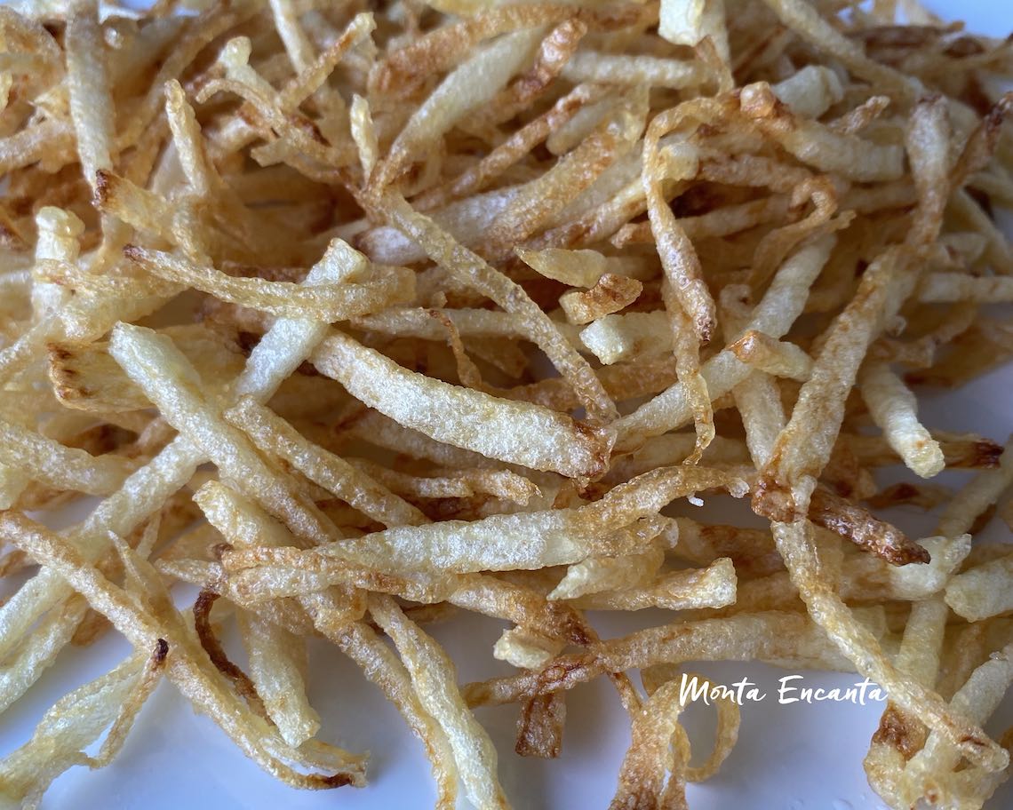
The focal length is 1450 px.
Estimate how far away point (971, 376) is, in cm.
23.5
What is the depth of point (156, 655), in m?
0.189
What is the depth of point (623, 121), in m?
0.211
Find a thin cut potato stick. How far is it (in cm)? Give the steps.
Pixel: (471, 411)
Edge pixels: (313, 356), (601, 464)
Apparent span = sqrt((601 - 313)^2 + (464 - 356)^2) = 308 px
True span ≈ 4.0 cm
Depth = focal length * true span / apparent span = 1450 * 4.0 / 308 = 18.8 cm
